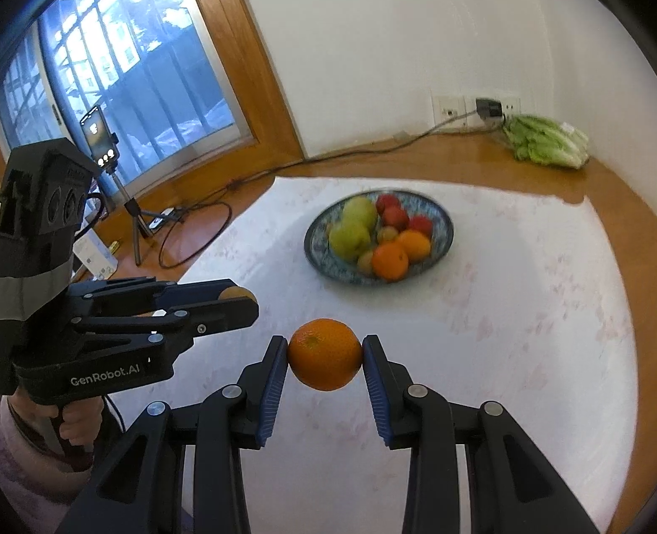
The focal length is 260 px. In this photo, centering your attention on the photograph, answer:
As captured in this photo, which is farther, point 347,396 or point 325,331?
point 347,396

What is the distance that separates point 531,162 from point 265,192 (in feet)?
1.812

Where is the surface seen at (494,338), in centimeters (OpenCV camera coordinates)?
(14.2, 5.9, 18.1)

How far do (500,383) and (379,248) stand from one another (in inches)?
6.36

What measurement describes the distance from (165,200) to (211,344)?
0.588m

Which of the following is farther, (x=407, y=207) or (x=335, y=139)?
(x=335, y=139)

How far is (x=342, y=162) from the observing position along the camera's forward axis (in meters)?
0.527

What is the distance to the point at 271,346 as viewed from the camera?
0.107 meters

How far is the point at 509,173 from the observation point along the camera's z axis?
1.155 ft

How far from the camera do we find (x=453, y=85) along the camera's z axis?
1.471 ft

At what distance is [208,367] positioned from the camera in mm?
239

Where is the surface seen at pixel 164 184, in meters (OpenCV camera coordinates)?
(-0.472, -0.244, 0.611)

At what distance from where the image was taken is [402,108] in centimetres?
50.7

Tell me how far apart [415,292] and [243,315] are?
0.166m

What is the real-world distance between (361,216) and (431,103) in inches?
17.32

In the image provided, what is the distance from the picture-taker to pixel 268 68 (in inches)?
16.69

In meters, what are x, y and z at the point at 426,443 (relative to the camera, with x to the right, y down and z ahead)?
(0.026, 0.046, 0.053)

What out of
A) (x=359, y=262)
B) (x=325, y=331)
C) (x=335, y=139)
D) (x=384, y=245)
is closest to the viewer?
(x=325, y=331)

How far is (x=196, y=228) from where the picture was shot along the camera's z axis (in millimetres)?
505

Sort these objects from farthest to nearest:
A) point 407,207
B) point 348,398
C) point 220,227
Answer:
point 220,227 → point 407,207 → point 348,398

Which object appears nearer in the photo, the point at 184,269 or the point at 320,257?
the point at 320,257

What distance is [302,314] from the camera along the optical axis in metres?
0.259

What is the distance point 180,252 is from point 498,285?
51.6cm
